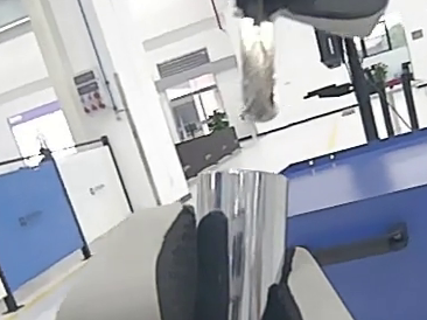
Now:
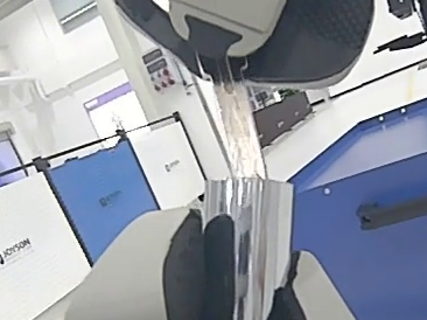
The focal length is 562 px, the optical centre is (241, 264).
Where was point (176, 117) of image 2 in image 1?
[104, 141]
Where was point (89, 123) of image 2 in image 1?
[11, 139]
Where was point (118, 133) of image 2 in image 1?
[42, 152]
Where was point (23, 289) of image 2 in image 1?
out of view
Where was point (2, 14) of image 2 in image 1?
out of view
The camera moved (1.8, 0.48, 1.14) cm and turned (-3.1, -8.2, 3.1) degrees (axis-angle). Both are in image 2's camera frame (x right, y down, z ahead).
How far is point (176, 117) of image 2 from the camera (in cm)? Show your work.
Match in image 1: (104, 141)
Lens distortion: small
Without the rotation = (104, 141) rotated by (3.1, 8.2, -3.1) degrees = (179, 118)
Disparity in x = 179 − 176 = 3 px, too small to triangulate
Depth by eye ≈ 677.2 cm
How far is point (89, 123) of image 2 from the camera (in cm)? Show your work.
Match in image 1: (11, 139)
Lens distortion: small
Without the rotation = (11, 139) rotated by (3.1, 8.2, -3.1) degrees = (91, 123)
Disparity in x = 91 − 89 = 2 px, too small to triangulate
Depth by eye ≈ 652.9 cm
